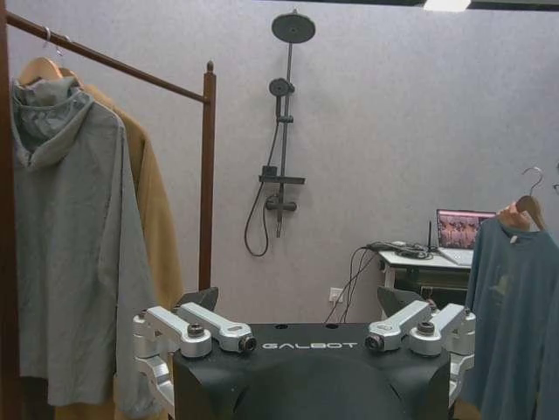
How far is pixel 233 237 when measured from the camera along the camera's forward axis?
7.293 feet

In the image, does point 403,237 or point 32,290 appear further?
point 403,237

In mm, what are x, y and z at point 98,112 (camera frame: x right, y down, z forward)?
(-393, -222, 742)

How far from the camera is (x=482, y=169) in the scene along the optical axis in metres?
2.133

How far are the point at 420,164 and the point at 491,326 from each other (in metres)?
1.228

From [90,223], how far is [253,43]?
1.732 meters

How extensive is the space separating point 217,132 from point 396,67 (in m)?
1.164

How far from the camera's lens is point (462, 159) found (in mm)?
2130

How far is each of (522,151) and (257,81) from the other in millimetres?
1693

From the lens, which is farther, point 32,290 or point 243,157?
point 243,157

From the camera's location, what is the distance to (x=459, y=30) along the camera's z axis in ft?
6.732

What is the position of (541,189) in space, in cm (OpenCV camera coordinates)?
(163.1, -16.1, 213.4)

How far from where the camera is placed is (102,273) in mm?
711

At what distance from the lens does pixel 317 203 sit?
7.172 feet

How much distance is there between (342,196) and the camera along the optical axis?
2.177 metres

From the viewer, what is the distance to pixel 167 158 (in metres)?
2.186

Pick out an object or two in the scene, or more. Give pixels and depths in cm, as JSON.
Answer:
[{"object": "teal garment", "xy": [515, 315], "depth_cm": 103.3}]

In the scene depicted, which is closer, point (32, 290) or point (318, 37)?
point (32, 290)
